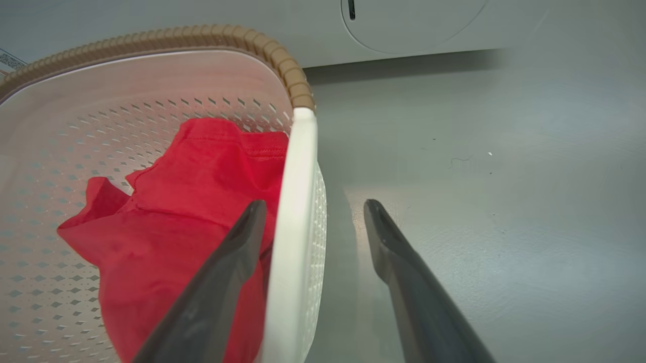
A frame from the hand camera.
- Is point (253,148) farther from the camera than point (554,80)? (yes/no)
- No
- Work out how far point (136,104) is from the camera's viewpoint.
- 19.9 centimeters
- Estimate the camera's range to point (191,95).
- 18.2 centimeters
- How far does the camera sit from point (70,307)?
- 21.6 centimeters
